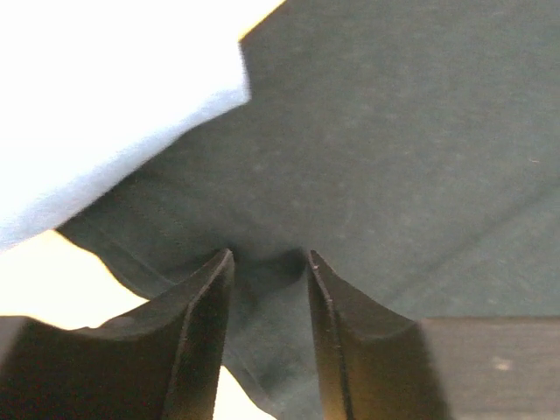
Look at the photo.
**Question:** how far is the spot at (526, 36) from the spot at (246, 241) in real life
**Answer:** 14.3 cm

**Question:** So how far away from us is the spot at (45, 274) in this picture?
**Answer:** 14.9 cm

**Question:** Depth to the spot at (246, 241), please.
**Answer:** 14.8 cm

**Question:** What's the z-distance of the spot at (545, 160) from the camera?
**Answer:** 15.9 cm

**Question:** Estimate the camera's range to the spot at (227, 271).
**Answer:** 13.4 cm

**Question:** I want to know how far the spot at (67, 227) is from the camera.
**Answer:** 13.8 cm

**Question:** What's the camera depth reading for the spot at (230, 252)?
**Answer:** 13.8 cm

